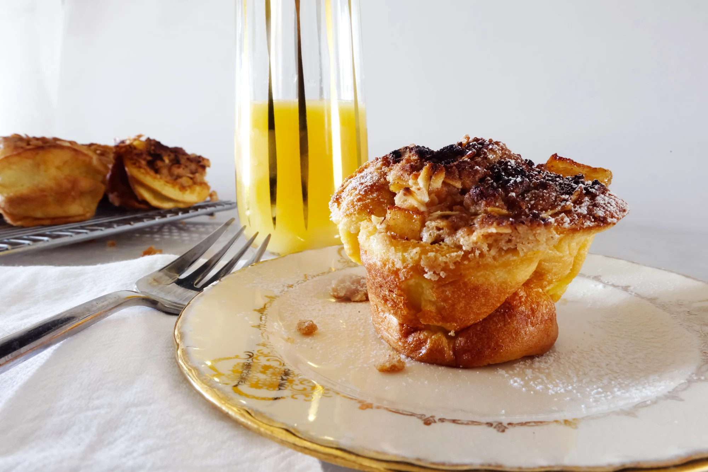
### Depth estimate for the point at (x=255, y=170), please. In centimeters, please. Just the number.
31.5

### Which has more distance from the camera: the fork tine at (x=195, y=251) or the caramelized apple piece at (x=577, y=169)?
fork tine

### What depth does the camera see the crumble topping at (x=476, y=197) at (centimeters)? Just the number.
19.5

### I'm wondering how far the caramelized apple piece at (x=577, y=169) is from the crumble topping at (x=476, y=197). In centimeters, please. Just the number.
5.3

### From where the camera stands, is the point at (x=464, y=297) or the point at (x=59, y=181) closer?
point at (x=464, y=297)

### Camera distance of the point at (x=289, y=184) (centimeters)? Just the number.
30.6

